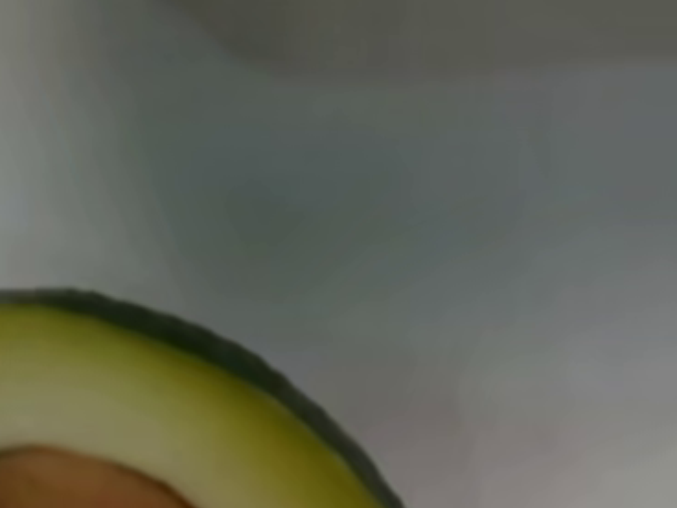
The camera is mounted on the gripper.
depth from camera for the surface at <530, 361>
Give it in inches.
6.0 in.
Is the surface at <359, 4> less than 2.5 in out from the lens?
No.
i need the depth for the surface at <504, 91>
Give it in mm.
144 mm.
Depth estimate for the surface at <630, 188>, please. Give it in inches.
5.9 in.
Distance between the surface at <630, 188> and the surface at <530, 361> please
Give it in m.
0.026 m.
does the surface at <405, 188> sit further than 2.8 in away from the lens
Yes.
